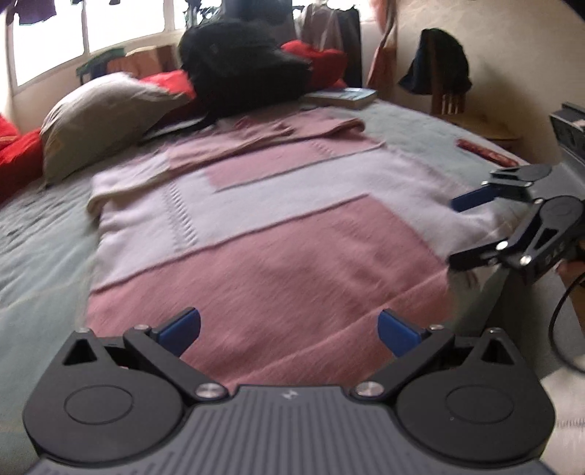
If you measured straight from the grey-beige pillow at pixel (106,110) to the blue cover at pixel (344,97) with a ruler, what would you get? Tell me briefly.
Estimated: 69.3 cm.
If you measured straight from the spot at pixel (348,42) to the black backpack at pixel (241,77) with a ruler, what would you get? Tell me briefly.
Estimated: 165.5 cm.
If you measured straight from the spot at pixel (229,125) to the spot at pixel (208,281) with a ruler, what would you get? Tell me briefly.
Estimated: 52.4 cm.
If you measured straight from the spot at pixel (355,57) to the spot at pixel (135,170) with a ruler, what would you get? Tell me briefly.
Estimated: 206.8 cm.
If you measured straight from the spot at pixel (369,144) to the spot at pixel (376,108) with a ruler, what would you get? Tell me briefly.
Estimated: 44.8 cm.
